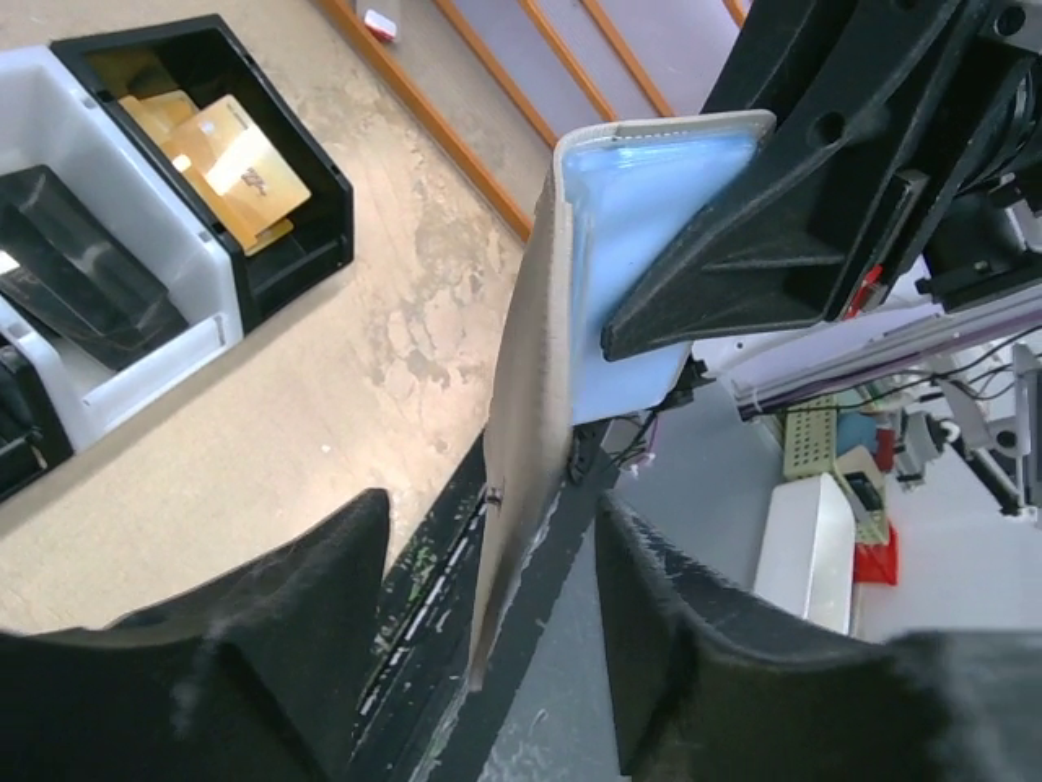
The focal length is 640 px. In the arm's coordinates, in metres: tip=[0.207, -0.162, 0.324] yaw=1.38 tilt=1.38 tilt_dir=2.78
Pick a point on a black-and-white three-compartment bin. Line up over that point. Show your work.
Black-and-white three-compartment bin: at (100, 215)
Spot straight below the gripper: (494, 503)
Gap right in the image ≈ -0.089 m
Gap up in the image ≈ 0.232 m
Image right, in the arm's axes = (cos(yaw), sin(yaw)) = (cos(1.38), sin(1.38)) = (0.190, 0.982)
Image up, in the arm's axes = (-sin(yaw), cos(yaw)) = (-0.982, 0.190)
Move = gap right × image right + gap up × image up = -0.089 × (0.190, 0.982) + 0.232 × (-0.982, 0.190) = (-0.245, -0.043) m
Goal = tip + move = (0.207, -0.162) + (-0.245, -0.043) = (-0.038, -0.205) m
Length of the move = √((-0.245)² + (-0.043)²) = 0.249 m
Lined up to begin with (within 0.02 m)? 0.249 ≥ 0.02, so no
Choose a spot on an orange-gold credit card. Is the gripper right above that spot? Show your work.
Orange-gold credit card: at (222, 145)
Spot straight below the gripper: (494, 503)
Gap right in the image ≈ -0.039 m
Gap up in the image ≈ 0.314 m
Image right, in the arm's axes = (cos(yaw), sin(yaw)) = (cos(1.38), sin(1.38)) = (0.190, 0.982)
Image up, in the arm's axes = (-sin(yaw), cos(yaw)) = (-0.982, 0.190)
Move = gap right × image right + gap up × image up = -0.039 × (0.190, 0.982) + 0.314 × (-0.982, 0.190) = (-0.316, 0.021) m
Goal = tip + move = (0.207, -0.162) + (-0.316, 0.021) = (-0.109, -0.141) m
Length of the move = √((-0.316)² + 0.021²) = 0.317 m
Lined up (within 0.02 m)? 0.317 ≥ 0.02, so no
